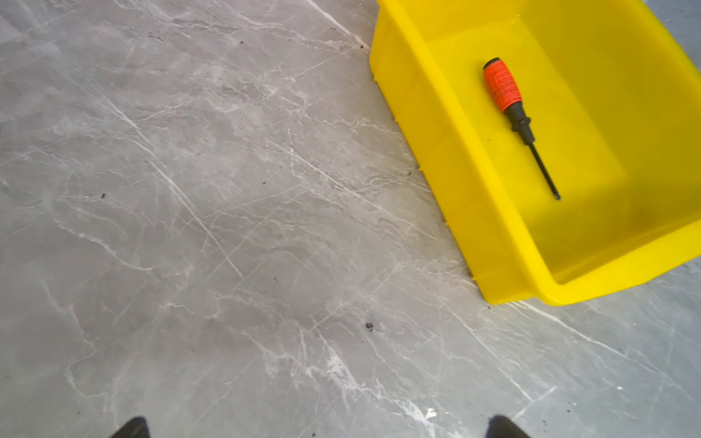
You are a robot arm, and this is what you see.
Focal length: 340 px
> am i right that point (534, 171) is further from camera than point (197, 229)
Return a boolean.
true
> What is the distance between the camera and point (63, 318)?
about 8.6 inches
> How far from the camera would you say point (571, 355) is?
about 10.0 inches
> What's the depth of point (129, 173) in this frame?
about 10.2 inches
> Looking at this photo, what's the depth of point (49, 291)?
about 8.7 inches
